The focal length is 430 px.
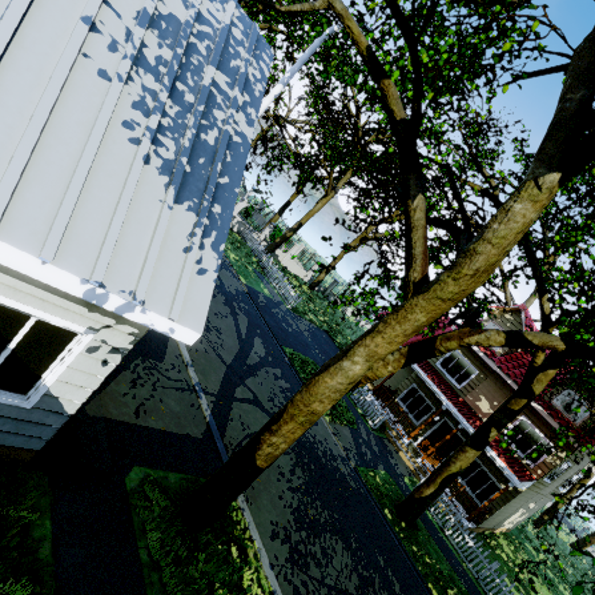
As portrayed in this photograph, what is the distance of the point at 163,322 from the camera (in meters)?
4.87

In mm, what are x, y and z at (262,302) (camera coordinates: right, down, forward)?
(-1873, 382, 23469)

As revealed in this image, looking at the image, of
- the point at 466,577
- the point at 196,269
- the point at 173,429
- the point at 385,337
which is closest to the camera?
the point at 196,269

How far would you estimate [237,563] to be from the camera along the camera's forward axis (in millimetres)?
7330

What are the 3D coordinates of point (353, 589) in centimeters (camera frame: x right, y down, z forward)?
(131, 681, 937)

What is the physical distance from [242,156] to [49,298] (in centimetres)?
317

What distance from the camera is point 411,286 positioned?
6.07 m

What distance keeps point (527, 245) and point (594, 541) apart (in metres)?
38.8

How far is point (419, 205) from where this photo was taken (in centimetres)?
646

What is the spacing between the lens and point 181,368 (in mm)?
11523

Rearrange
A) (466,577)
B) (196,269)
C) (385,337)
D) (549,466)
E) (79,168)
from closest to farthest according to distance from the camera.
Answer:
(79,168), (196,269), (385,337), (466,577), (549,466)

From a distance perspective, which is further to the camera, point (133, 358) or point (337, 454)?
point (337, 454)

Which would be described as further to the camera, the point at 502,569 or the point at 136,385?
the point at 502,569

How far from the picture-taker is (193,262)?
5.27 m

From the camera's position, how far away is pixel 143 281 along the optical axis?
4.63m

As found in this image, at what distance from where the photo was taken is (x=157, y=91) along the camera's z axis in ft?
17.0

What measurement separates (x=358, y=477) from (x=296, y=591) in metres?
7.20

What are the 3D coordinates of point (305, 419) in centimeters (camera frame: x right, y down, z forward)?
(13, 188, 633)

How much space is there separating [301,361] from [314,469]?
7740mm

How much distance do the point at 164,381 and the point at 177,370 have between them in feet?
3.13

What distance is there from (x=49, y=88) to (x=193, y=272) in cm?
220

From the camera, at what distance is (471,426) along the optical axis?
62.4ft
